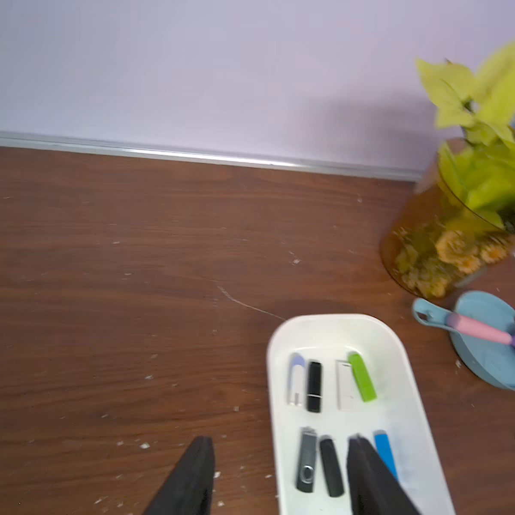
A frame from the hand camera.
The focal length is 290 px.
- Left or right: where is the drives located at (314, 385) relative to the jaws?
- right
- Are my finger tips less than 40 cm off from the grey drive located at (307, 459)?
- yes
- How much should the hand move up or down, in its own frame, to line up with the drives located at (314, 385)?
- 18.5 cm down
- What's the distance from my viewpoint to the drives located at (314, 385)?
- 35.4 cm
